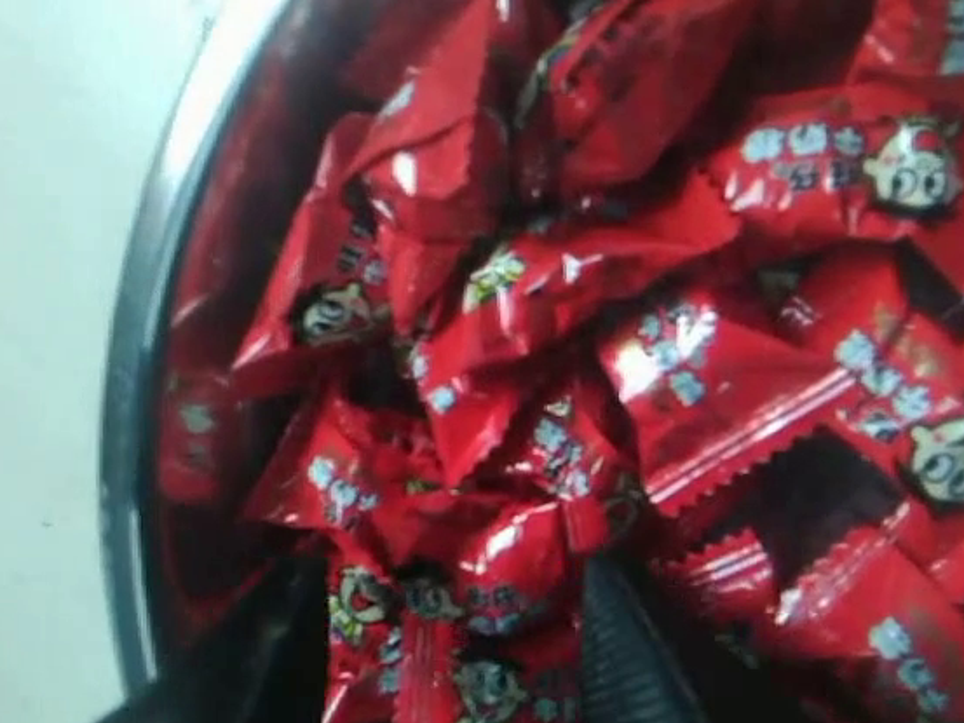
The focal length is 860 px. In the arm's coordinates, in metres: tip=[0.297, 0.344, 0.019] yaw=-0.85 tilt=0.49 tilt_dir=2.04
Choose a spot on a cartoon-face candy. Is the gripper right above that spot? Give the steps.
Cartoon-face candy: pixel (914, 173)
Where the gripper would land: (479, 587)
Offset right in the picture ≈ 0.049 m
Offset up in the picture ≈ 0.061 m
Picture right, in the arm's axes = (cos(yaw), sin(yaw)) = (cos(-0.85), sin(-0.85)) = (0.660, -0.751)
Picture up, in the arm's axes = (-sin(yaw), cos(yaw)) = (0.751, 0.660)
Move = offset right × picture right + offset up × picture up = 0.049 × (0.660, -0.751) + 0.061 × (0.751, 0.660) = (0.078, 0.003) m
Goal = tip + move = (0.297, 0.344) + (0.078, 0.003) = (0.375, 0.347) m
Length of the move = √(0.078² + 0.003²) = 0.078 m
Lined up (within 0.02 m)? 0.078 ≥ 0.02, so no
